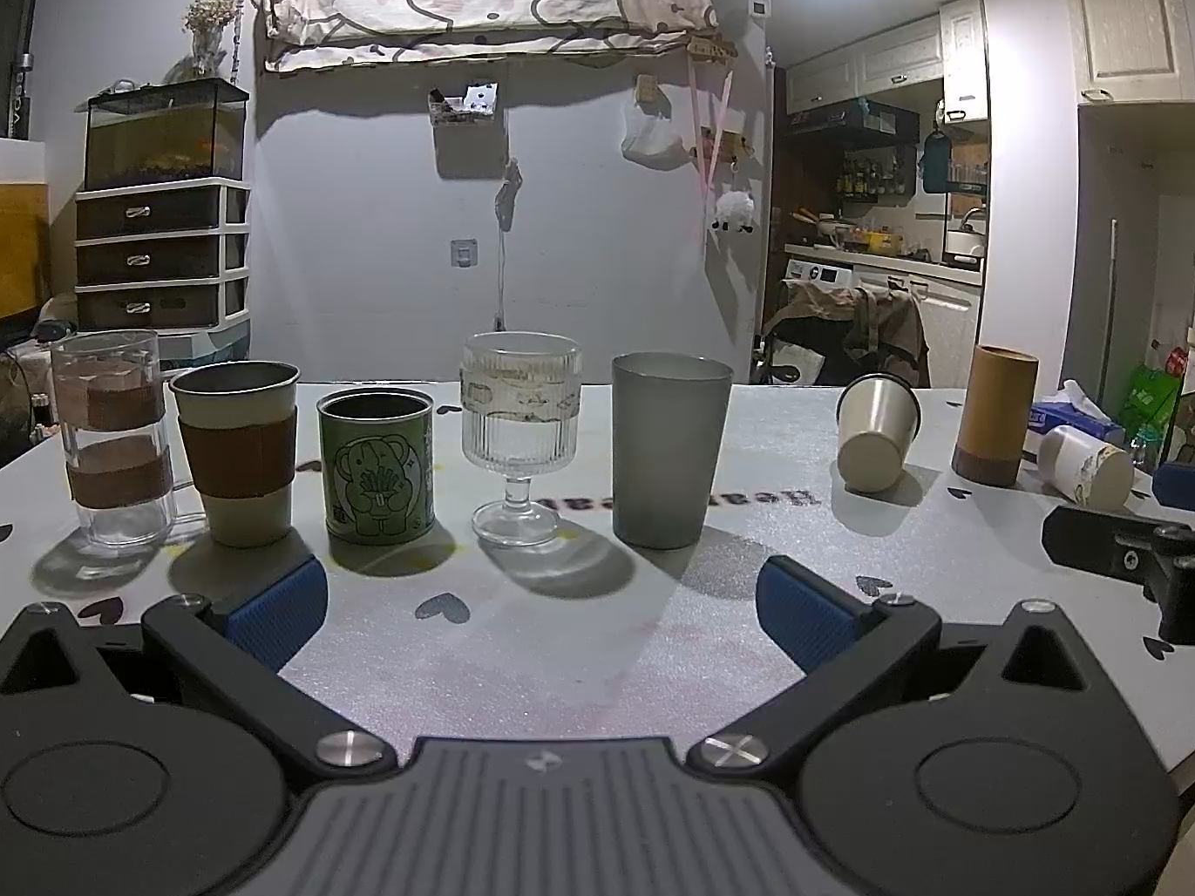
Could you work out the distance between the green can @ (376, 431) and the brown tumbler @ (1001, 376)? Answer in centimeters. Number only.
50.7
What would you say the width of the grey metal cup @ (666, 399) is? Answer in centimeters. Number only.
6.4
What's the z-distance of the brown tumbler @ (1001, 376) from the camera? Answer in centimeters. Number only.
46.6
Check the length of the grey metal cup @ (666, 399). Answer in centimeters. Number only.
12.1
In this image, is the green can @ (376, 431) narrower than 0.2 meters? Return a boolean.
True
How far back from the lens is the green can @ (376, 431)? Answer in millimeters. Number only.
364
